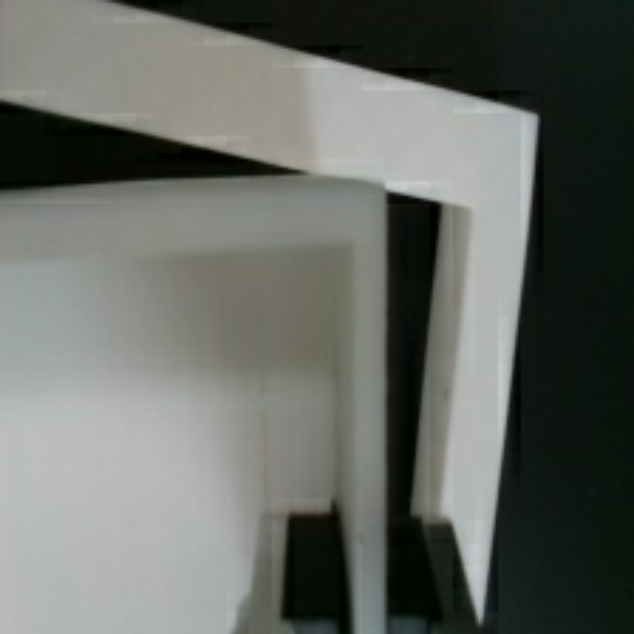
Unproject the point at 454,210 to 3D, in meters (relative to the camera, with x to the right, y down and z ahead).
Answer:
(0.048, -0.021, 0.163)

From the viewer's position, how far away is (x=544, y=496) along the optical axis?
0.641ft

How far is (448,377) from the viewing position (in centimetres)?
15.8

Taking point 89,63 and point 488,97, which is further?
point 488,97

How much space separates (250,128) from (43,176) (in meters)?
0.083

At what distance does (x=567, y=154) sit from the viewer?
0.596 feet

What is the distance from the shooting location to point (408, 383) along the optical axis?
184mm

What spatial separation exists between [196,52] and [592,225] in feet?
0.525

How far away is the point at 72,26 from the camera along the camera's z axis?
0.438 feet

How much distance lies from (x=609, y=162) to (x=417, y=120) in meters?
0.094

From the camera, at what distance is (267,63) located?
5.53 inches

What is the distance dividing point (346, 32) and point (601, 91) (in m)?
0.104

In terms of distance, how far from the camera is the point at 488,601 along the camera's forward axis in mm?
198

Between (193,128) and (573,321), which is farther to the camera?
(573,321)

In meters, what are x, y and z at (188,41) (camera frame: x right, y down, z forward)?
(-0.041, -0.047, 0.138)

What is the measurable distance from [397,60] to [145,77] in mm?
91

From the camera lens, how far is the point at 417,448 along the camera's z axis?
7.35 inches

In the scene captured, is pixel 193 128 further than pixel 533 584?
No

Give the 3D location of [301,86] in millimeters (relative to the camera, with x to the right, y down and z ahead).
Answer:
(-6, -40, 142)

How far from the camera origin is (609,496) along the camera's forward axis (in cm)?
19.8

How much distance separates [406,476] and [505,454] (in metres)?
0.043
